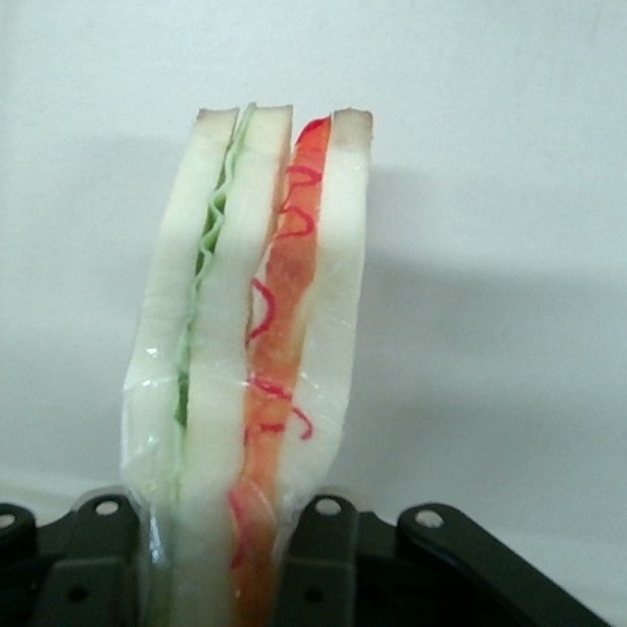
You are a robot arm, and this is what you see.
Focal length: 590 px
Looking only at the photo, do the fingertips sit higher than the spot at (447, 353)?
No.
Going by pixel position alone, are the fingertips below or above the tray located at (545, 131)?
Below.
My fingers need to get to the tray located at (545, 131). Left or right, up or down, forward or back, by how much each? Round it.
Right 11 cm, then up 10 cm, then forward 7 cm.
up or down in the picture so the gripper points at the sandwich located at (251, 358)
Up.
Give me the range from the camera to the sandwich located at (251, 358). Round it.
12 cm.
